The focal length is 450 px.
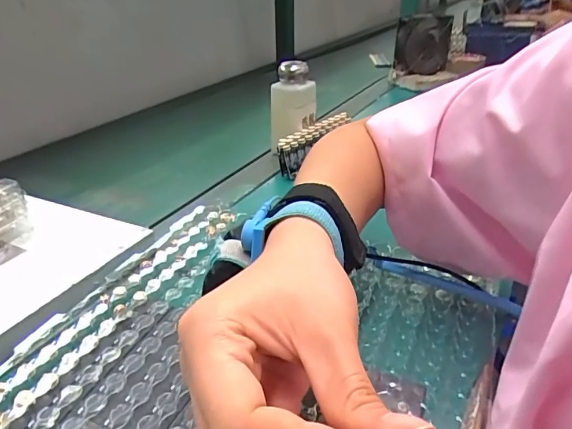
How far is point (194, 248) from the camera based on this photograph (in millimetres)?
429

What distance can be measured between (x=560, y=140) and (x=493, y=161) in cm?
4.0

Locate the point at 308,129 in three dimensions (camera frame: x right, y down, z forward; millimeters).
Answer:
(32, -121, 640)

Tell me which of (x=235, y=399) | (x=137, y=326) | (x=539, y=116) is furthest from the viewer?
(x=137, y=326)

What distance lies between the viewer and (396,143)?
0.32m

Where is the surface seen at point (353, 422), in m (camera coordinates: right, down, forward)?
(0.020, 0.063, 0.136)

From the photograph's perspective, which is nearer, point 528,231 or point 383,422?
point 383,422

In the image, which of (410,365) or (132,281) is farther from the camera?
(132,281)

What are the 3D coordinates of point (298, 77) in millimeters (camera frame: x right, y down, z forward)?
(17, -193, 630)

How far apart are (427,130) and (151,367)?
9.59 inches

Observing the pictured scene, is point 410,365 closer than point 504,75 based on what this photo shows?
No

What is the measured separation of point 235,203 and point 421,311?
27.5 cm

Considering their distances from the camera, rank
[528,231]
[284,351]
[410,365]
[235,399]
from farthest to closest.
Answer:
[410,365]
[528,231]
[284,351]
[235,399]

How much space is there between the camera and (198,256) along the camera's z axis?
0.42m

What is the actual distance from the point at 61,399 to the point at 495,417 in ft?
0.89

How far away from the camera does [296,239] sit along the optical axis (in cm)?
20.7

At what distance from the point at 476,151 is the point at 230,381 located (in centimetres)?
21.3

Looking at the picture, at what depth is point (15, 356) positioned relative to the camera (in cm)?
31.0

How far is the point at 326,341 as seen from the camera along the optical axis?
0.519 ft

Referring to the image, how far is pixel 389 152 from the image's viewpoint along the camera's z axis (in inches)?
12.94

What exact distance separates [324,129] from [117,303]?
409mm

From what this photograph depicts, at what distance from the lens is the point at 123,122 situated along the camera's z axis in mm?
867

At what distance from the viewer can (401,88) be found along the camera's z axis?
1.02 metres
